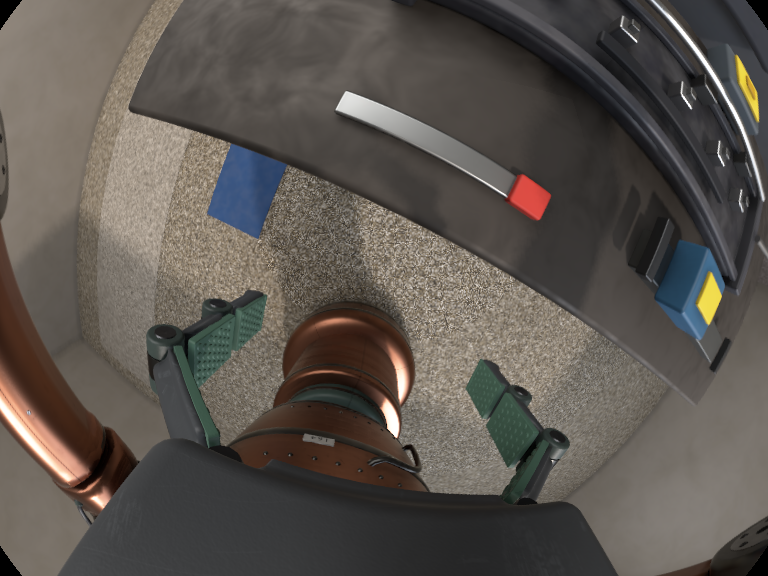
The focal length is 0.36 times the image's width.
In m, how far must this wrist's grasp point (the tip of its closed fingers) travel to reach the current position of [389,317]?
0.888

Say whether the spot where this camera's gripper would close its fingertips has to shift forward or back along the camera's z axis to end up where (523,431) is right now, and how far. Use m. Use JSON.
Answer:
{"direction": "back", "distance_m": 0.061}

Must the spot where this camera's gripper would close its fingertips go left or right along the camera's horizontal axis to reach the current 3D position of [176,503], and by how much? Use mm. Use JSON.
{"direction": "left", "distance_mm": 21}

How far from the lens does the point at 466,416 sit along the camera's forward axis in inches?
50.43

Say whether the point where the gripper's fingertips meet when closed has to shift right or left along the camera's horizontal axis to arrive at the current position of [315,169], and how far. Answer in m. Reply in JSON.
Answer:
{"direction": "left", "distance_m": 0.052}

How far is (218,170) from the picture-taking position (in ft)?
3.164

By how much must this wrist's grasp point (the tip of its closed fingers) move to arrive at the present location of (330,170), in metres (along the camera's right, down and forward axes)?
(-0.038, -0.137, 0.055)

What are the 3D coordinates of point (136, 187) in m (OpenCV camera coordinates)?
(-1.288, -0.523, 0.978)

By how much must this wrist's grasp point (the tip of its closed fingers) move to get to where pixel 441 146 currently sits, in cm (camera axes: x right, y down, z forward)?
(5.4, -15.1, 3.8)

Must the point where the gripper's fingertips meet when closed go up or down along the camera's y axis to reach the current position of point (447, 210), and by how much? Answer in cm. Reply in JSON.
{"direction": "up", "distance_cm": 10.2}

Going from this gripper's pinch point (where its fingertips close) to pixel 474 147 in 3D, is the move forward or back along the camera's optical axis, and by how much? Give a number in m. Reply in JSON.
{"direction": "forward", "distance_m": 0.043}

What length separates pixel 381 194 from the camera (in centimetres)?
22.7

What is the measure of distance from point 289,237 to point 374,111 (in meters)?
0.924

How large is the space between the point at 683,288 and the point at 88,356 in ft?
9.593

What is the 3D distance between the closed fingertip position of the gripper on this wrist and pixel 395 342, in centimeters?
80.6

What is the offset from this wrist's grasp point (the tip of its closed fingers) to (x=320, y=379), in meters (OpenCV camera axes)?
(-0.156, 0.200, 0.514)

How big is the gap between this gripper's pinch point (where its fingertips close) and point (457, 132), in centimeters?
18.7

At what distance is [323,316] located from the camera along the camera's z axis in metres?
0.953

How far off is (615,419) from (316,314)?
205.2 centimetres

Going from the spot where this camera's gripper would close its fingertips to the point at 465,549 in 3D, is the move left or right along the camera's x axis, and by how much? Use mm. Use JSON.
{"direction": "right", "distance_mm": 20}
